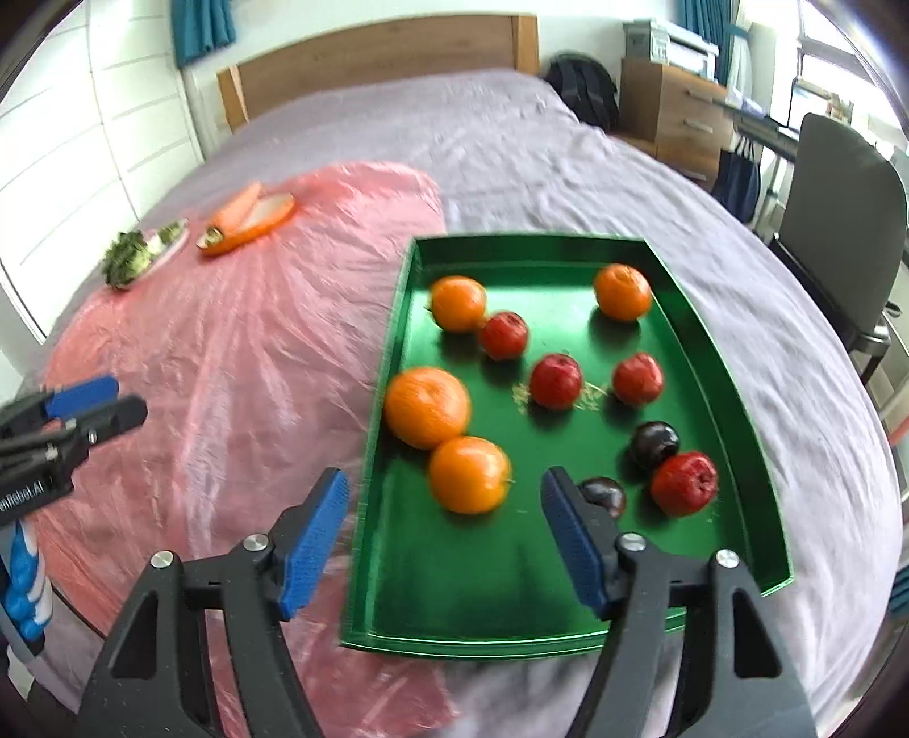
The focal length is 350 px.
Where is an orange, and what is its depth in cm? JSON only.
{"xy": [468, 474], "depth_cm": 15.2}
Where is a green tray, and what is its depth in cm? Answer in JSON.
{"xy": [483, 567], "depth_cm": 14.9}
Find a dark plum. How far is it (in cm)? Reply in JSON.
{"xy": [601, 494], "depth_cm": 14.5}
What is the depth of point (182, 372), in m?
0.25
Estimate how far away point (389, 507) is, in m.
0.17
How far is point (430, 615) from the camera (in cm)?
13.5
